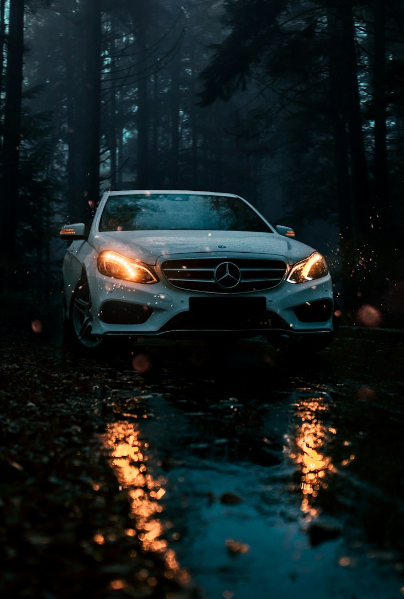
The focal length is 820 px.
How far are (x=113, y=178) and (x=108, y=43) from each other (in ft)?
29.0

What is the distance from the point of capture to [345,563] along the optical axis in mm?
2461

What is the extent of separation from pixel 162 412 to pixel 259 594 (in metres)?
2.86

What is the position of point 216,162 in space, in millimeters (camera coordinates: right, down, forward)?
(928, -8535, 50849)

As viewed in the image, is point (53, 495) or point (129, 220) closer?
point (53, 495)

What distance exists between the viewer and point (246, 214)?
9508 mm

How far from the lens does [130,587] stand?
7.38ft

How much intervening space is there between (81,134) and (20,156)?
25099 millimetres

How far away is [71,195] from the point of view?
164ft

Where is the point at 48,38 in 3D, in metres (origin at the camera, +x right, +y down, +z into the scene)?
(-10.90, -18.50, 57.67)

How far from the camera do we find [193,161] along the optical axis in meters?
51.3

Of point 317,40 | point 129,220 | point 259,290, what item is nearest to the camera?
point 259,290

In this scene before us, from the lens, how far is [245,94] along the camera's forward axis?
62.4 m

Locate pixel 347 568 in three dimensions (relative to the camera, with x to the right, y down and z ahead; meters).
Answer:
(0.42, 0.78, 2.42)

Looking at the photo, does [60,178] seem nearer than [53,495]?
No

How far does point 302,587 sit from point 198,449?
5.77 feet

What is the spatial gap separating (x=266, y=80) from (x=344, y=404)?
38.1 metres

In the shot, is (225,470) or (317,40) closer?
(225,470)

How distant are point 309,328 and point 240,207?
8.28 ft

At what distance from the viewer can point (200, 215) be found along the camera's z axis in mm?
9183

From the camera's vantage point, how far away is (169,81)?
6016 centimetres

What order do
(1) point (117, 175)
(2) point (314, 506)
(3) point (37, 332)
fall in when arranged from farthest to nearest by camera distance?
(1) point (117, 175), (3) point (37, 332), (2) point (314, 506)

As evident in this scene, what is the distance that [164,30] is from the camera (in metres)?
53.3
